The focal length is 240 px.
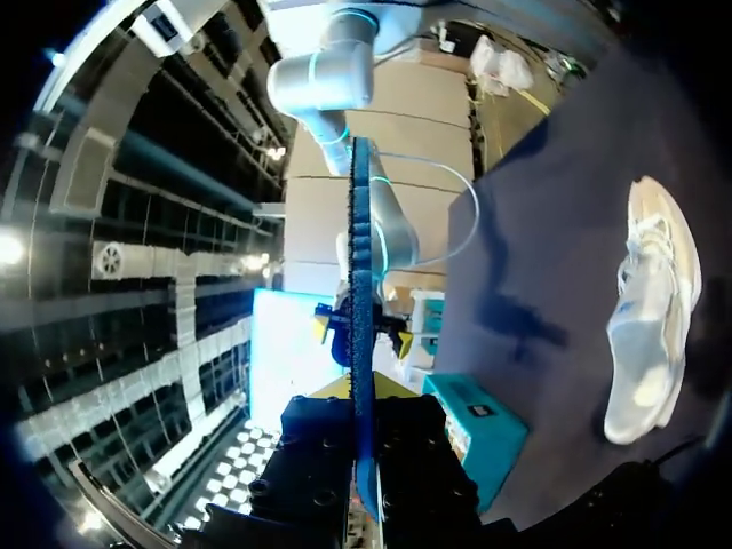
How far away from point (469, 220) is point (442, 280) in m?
1.592

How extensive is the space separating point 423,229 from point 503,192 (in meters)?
1.683

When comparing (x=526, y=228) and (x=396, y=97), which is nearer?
(x=526, y=228)

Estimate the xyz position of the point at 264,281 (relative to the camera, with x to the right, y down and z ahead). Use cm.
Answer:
(-305.8, 4.9, 708.0)

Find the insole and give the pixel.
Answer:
[363,287]

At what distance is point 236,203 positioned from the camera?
527.8 cm

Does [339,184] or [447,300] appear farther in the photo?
[339,184]

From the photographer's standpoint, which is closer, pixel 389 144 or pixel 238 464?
pixel 389 144

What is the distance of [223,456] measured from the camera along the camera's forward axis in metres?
4.772

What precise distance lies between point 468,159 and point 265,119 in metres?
6.165

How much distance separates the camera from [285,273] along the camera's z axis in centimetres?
231.2

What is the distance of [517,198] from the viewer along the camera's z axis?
48.6 cm

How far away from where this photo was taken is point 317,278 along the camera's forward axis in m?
2.310

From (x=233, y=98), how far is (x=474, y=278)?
6.361m

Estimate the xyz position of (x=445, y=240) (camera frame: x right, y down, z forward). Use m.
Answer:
(0.792, -0.383, 2.228)

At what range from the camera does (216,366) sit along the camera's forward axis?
5.141 m

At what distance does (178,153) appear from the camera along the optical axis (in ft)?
10.315

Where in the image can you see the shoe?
(652, 326)

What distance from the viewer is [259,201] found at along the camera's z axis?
627.6 centimetres
